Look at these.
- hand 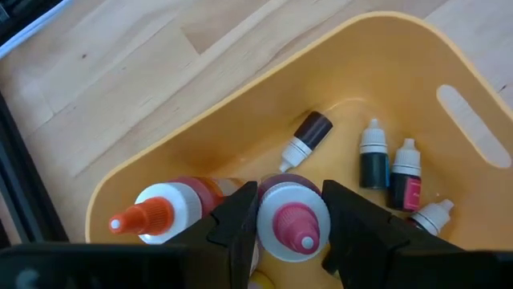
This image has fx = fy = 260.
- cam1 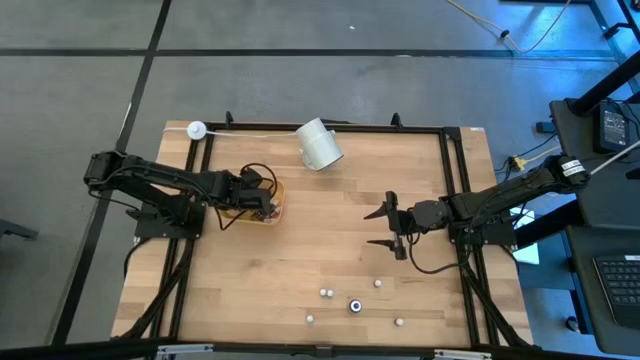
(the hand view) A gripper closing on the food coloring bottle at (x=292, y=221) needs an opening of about 0.025 metres.
